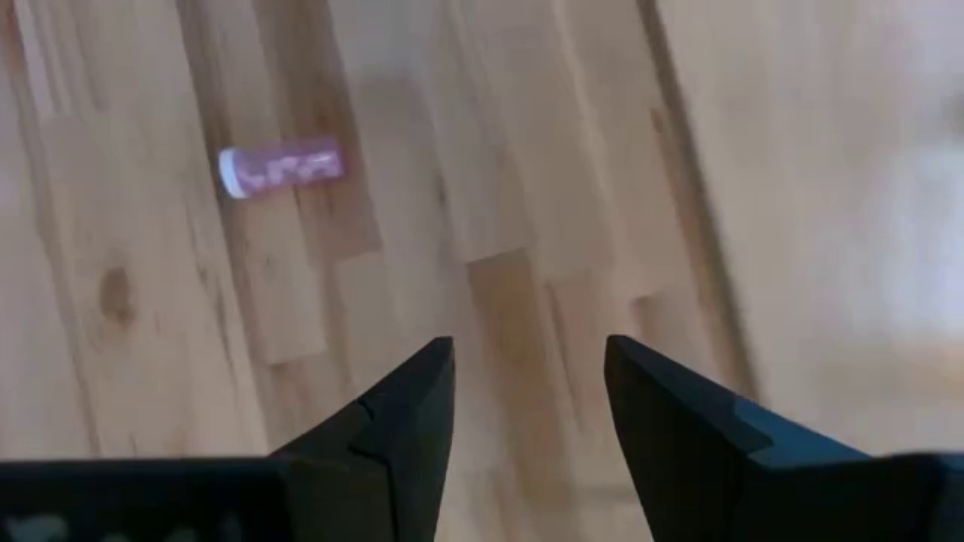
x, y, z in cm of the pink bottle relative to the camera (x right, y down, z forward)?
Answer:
(-11.1, -6.3, 28.2)
